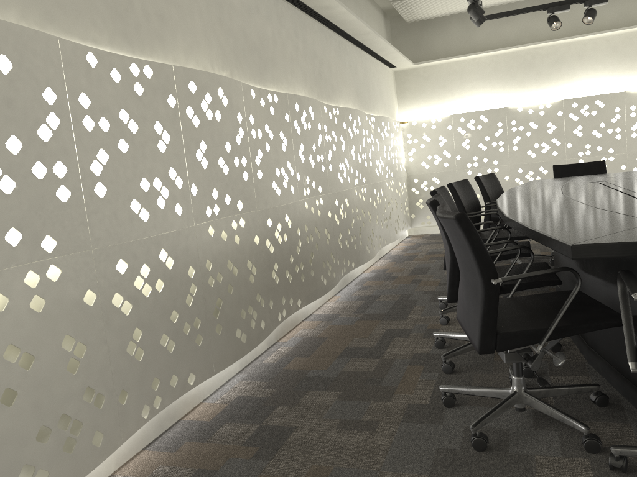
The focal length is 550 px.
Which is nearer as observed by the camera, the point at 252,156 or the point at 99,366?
the point at 99,366

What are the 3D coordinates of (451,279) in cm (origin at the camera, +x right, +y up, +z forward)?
(56, -17, 233)

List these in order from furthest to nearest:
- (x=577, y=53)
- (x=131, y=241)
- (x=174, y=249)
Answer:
(x=577, y=53) → (x=174, y=249) → (x=131, y=241)

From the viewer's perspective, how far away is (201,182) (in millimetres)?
2377

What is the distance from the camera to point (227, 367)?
8.49 ft

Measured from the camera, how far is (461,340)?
2616 millimetres

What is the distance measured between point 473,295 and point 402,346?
3.57 ft

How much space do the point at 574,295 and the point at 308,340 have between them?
1.70 metres

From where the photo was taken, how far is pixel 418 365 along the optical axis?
2.52m

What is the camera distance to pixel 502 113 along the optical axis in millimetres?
6256

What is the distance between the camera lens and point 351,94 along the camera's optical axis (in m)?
4.88

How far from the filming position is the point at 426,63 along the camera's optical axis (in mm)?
6363

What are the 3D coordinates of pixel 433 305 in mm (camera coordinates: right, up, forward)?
(733, -429, 3503)

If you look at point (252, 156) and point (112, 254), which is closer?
point (112, 254)

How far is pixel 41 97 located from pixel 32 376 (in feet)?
2.58

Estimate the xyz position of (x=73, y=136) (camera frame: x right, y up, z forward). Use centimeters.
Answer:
(-75, 31, 169)

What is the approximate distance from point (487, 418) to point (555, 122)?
5139mm

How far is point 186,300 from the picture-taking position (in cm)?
231

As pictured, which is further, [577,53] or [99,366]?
[577,53]

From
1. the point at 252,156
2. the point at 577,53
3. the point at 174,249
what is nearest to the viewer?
the point at 174,249

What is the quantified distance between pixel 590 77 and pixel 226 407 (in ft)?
18.4

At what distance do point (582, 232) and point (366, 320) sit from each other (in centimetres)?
181

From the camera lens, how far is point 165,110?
2.16 meters
